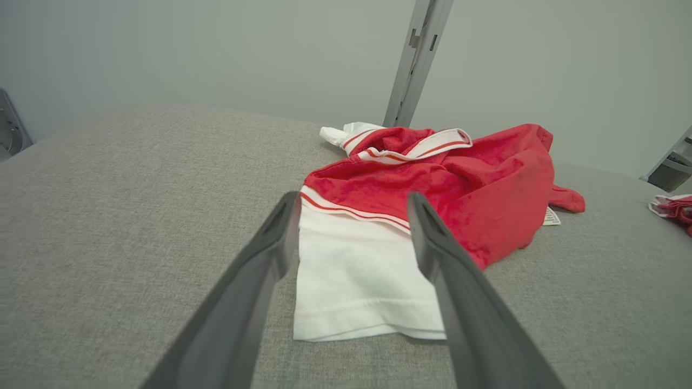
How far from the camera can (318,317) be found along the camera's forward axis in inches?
6.41

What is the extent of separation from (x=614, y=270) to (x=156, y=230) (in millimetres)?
418

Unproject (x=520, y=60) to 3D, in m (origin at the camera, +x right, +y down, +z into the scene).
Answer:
(0.439, -0.315, 0.646)

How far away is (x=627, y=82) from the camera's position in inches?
27.15

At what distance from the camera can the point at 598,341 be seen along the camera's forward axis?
188mm

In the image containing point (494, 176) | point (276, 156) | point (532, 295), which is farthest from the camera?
point (276, 156)

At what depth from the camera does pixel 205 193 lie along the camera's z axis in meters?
0.235

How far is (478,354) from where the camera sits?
5.5 cm

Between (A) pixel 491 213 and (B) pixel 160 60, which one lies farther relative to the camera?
(B) pixel 160 60

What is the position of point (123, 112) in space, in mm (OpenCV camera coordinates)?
(-302, -99, 343)

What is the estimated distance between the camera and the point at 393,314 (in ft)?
0.563

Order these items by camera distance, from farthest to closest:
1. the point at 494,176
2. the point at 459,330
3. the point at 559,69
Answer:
the point at 559,69, the point at 494,176, the point at 459,330

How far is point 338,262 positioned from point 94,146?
0.971 feet

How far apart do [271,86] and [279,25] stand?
0.137 metres

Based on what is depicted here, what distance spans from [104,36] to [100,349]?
72.7 cm

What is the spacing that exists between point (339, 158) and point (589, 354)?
0.920 ft

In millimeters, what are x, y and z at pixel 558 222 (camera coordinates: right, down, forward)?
(239, 42, 290)

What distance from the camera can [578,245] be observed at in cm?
26.9

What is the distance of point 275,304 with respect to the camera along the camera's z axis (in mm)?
171

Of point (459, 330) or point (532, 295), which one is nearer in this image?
point (459, 330)

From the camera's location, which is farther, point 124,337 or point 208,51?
point 208,51

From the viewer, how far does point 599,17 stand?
59.3 cm

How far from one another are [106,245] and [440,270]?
227mm
